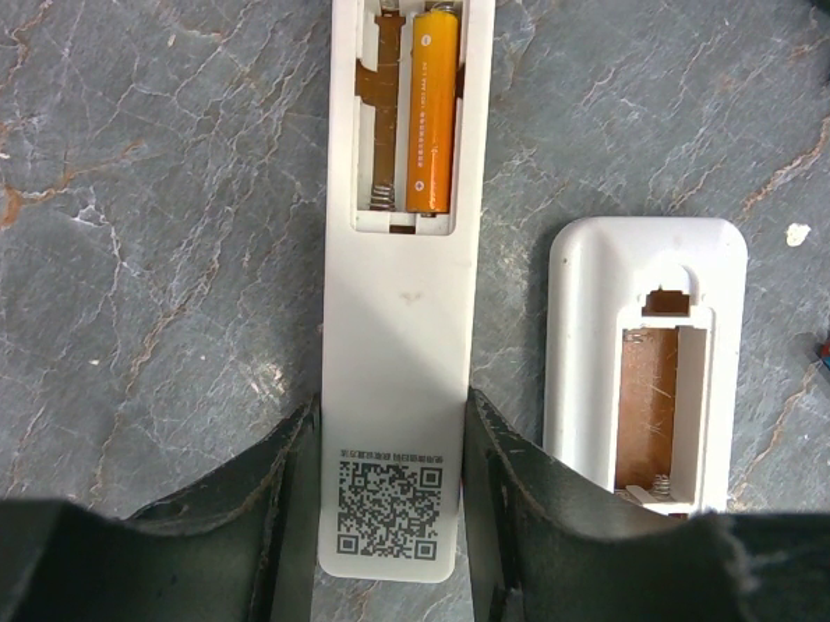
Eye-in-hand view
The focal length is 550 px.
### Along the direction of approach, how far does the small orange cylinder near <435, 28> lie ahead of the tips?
~4.8 centimetres

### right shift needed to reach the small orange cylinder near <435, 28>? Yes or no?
yes

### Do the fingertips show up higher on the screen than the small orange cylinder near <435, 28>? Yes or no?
no

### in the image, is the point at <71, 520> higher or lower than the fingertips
lower

